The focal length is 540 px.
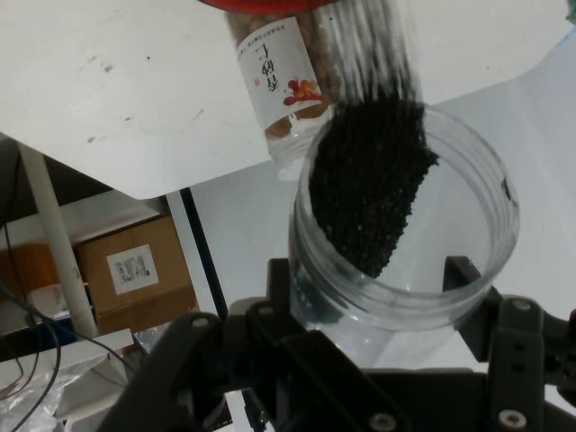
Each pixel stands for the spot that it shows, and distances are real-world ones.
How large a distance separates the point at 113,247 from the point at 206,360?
1274 millimetres

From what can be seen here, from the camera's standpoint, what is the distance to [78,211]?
3.931 feet

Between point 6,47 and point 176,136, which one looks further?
point 176,136

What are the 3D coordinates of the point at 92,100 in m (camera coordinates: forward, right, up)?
(0.435, -0.156, 0.091)

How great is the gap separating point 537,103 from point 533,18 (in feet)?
1.468

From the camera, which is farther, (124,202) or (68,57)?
(124,202)

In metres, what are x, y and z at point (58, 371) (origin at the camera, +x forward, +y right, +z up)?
(0.836, -0.351, -0.238)

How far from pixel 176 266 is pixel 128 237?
0.467 ft

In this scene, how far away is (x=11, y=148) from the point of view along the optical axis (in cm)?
121.6

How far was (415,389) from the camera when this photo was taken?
0.367 feet

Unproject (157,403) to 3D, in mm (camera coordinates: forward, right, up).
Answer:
(104, -25, -36)

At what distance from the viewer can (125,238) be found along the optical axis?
1.338 metres

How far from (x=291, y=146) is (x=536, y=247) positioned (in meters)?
0.805

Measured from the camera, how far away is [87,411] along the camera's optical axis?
230.3 centimetres

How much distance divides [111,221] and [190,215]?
395mm

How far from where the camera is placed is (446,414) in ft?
0.340

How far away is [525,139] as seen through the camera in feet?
3.262

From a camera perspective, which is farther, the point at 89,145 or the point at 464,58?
the point at 464,58

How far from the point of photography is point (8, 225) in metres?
1.179

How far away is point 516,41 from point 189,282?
3.015 ft

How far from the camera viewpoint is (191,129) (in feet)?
1.866

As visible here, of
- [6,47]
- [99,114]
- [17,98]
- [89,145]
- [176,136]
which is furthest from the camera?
[176,136]

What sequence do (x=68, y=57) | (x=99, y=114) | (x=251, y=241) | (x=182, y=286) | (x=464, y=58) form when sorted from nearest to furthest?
(x=68, y=57)
(x=99, y=114)
(x=464, y=58)
(x=251, y=241)
(x=182, y=286)
